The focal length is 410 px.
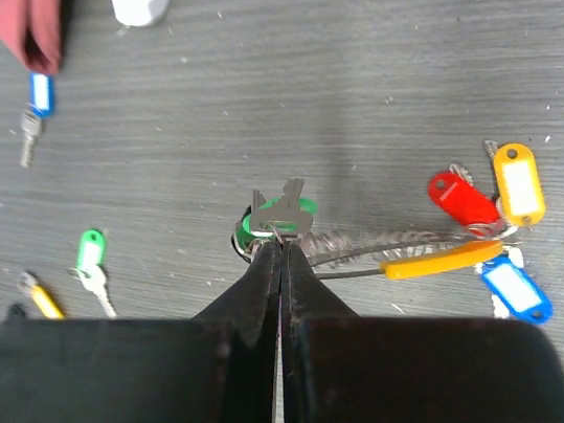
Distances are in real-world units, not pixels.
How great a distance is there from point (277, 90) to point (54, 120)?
21.2 centimetres

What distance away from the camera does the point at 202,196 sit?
316 mm

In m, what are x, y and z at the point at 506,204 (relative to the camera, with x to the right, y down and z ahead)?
(0.131, -0.004, 0.235)

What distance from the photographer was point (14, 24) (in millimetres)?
331

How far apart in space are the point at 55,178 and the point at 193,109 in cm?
15.5

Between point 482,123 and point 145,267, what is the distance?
27.3 centimetres

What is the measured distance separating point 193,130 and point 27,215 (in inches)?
7.80

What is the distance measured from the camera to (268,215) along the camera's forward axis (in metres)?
0.168

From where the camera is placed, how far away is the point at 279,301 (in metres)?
0.097

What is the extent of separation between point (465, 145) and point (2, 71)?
1.317ft

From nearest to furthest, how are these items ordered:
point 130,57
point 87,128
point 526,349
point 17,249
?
point 526,349 < point 130,57 < point 87,128 < point 17,249

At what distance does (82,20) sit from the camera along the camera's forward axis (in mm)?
337

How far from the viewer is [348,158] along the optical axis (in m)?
0.273

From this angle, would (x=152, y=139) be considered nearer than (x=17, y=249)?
Yes

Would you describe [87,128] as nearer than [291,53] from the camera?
No

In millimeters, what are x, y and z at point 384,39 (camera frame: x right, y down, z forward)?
(65, -109, 255)

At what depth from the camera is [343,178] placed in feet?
0.904

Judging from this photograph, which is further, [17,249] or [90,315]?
[17,249]

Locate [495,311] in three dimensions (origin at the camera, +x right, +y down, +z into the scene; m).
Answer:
(0.132, 0.062, 0.252)

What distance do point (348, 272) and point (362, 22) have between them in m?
0.164

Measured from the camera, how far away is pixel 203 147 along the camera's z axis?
1.020 feet

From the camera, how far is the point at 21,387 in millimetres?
32

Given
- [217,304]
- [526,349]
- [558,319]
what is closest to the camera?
[526,349]
